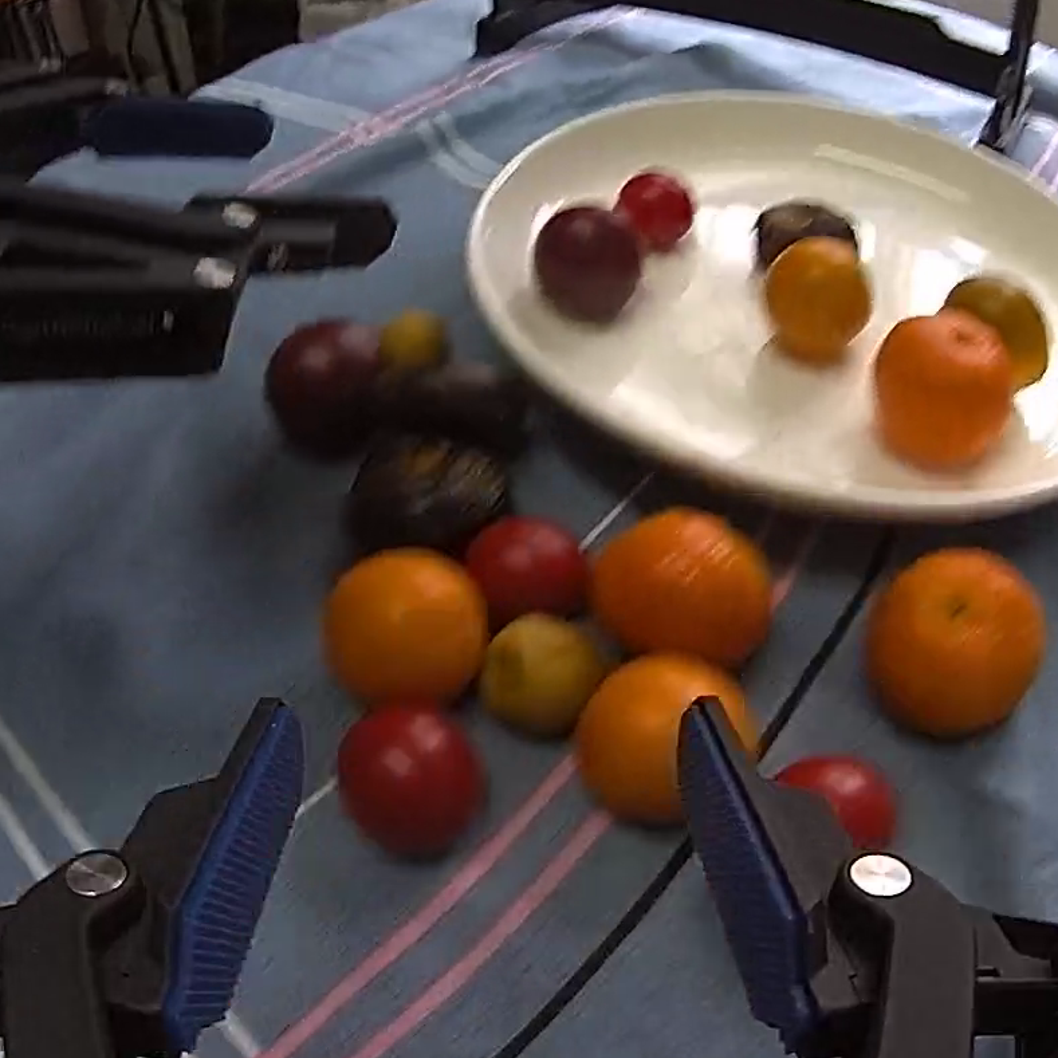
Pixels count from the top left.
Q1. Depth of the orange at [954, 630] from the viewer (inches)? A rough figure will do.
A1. I'd say 6 in.

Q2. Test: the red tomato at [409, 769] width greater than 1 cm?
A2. Yes

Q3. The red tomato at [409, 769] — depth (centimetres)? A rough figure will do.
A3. Close to 16 cm.

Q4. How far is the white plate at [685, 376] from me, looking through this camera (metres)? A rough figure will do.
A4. It's about 0.26 m away.

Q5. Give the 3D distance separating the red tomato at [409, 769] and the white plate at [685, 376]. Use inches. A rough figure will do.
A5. About 6 in.

